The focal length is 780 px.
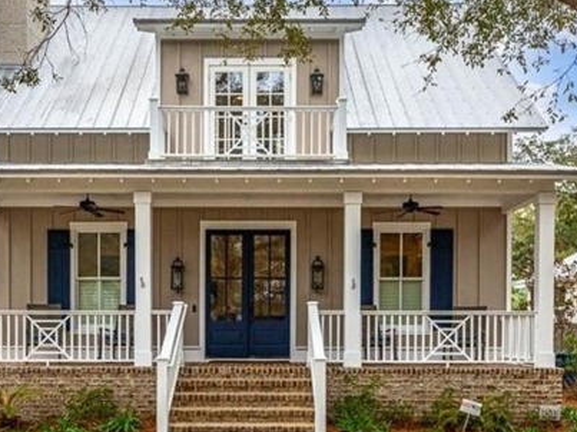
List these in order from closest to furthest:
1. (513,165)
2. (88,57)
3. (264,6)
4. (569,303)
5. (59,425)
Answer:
(264,6) < (59,425) < (513,165) < (88,57) < (569,303)

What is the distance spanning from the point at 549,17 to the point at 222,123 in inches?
260

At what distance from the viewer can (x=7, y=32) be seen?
44.5ft

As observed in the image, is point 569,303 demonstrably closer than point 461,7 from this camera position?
No

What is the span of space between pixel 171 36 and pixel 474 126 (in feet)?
16.3

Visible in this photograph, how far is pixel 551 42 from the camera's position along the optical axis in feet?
23.0

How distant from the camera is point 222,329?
12.6 meters

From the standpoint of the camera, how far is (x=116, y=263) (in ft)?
41.4

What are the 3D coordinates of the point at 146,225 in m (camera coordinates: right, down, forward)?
(-1.99, 0.13, 10.70)

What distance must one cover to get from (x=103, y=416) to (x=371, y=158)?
5737 millimetres

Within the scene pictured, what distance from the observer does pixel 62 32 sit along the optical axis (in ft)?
48.1

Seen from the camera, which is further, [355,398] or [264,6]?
[355,398]

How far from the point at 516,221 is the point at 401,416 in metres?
23.2

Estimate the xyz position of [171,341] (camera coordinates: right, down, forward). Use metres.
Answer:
(-1.56, 1.66, 10.18)

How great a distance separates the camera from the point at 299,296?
41.8ft

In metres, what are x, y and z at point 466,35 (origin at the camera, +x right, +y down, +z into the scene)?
(1.76, -1.82, 8.05)

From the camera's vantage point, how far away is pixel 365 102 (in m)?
13.2

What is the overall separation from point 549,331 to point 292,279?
390 centimetres

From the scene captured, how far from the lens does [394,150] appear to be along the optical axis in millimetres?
12570

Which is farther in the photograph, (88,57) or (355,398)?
(88,57)

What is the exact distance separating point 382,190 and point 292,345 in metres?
3.06

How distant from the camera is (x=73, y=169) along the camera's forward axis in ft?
34.0

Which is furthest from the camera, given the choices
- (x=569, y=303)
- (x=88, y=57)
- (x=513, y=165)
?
(x=569, y=303)
